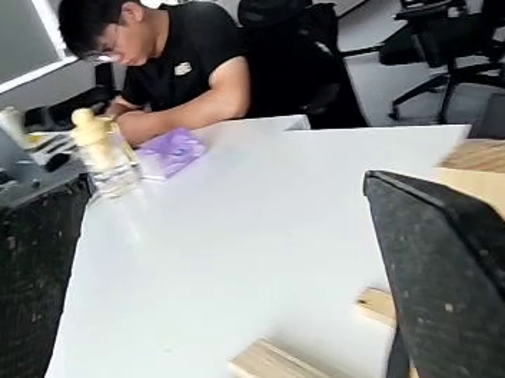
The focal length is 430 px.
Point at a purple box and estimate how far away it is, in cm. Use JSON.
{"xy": [175, 149], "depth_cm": 88.5}
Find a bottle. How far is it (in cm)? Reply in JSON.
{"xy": [110, 163], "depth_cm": 85.7}
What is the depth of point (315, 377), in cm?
34.1
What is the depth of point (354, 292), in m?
0.412
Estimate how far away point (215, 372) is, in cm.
38.5
